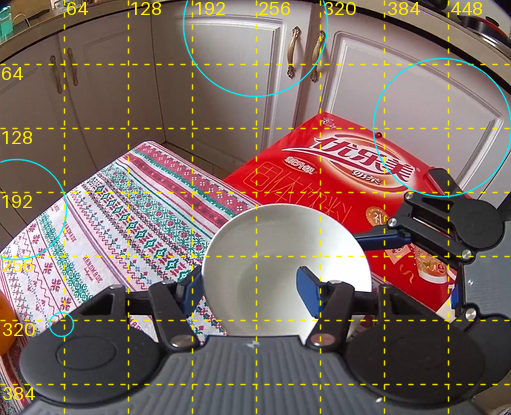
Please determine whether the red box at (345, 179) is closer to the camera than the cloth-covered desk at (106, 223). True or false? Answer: False.
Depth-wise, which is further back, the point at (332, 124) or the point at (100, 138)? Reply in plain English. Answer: It would be the point at (100, 138).
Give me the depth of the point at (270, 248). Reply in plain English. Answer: About 17.8 cm.
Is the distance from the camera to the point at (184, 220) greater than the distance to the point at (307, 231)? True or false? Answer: True.
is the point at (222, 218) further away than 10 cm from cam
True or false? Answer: True.
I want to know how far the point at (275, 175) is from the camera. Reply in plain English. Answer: It's about 32.1 cm away.
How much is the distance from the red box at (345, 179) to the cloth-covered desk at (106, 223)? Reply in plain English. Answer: Looks like 32.6 cm.
